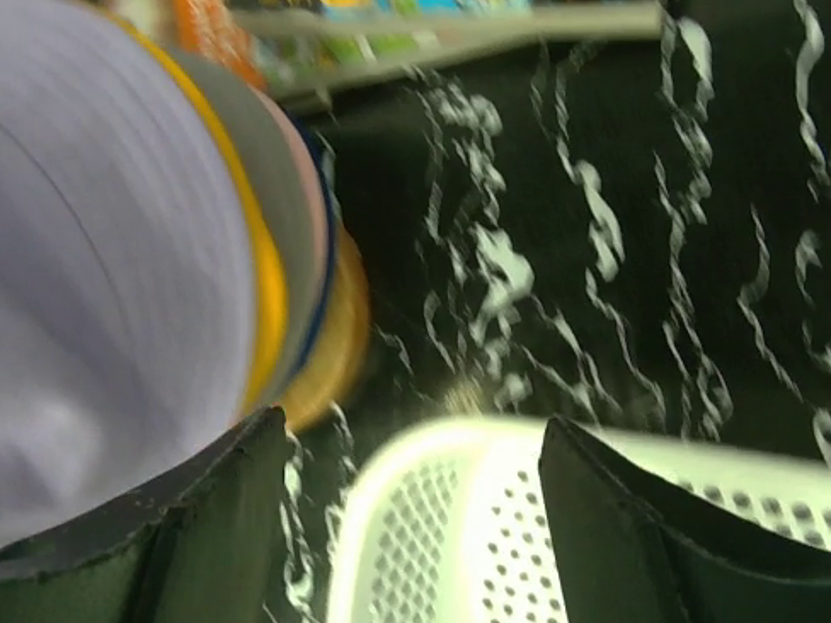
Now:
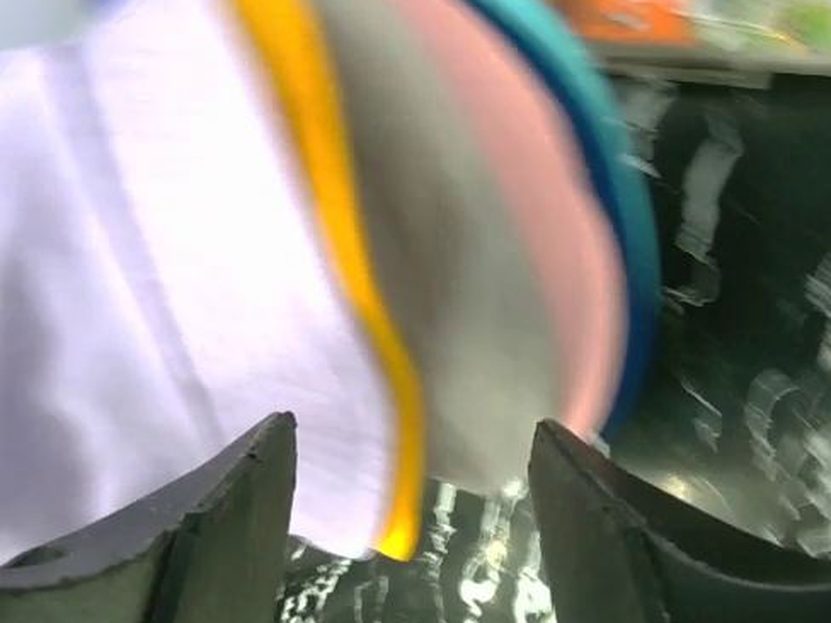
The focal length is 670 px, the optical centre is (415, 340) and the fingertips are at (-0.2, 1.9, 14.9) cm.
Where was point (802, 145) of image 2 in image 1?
[379, 134]
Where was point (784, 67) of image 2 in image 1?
[340, 85]
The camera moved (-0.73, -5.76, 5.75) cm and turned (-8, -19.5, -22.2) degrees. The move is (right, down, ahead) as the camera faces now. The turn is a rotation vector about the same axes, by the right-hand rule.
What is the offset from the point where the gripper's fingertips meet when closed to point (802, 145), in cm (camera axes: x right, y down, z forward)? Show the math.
Same point in image 1: (379, 134)
Lens distortion: small
With the camera's turn undone = (379, 134) rotated by (8, 19.5, 22.2) degrees = (724, 60)
Disparity in y = 60 - 145 = -85 px
Pixels from centre = 60 - 340 = -280 px
Depth = (focal length × move down - pixels from centre × move ahead) / disparity = (670 × (-5.76) - (-280) × 5.75) / (-85) = (-3859.2 - (-1610)) / (-85) = -2249.2 / (-85) = 26.5 cm
Right of the camera ≈ 15.5 cm
Down from the camera ≈ -7.8 cm
From the fingertips = (right, down, depth) - fingertips = (15.5, -7.8, 26.5) - (-0.2, 1.9, 14.9) = (15.7, -9.7, 11.6) cm
Between the fingers? no
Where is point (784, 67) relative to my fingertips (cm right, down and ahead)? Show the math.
Same point in image 1: (340, 85)
Lens distortion: small
With the camera's turn undone = (340, 85) rotated by (8, 19.5, 22.2) degrees = (704, -7)
Disparity in x = 704 - 784 = -80 px
Pixels from centre = 704 - 415 = 289 px
Depth = (focal length × move right - pixels from centre × move ahead) / disparity = (670 × (-0.73) - 289 × 5.75) / (-80) = (-489.1 - 1661.75) / (-80) = -2150.85 / (-80) = 26.9 cm
Right of the camera ≈ 15.0 cm
Down from the camera ≈ -11.2 cm
From the fingertips = (right, down, depth) - fingertips = (15.0, -11.2, 26.9) - (-0.2, 1.9, 14.9) = (15.2, -13.1, 12.0) cm
Between the fingers? no
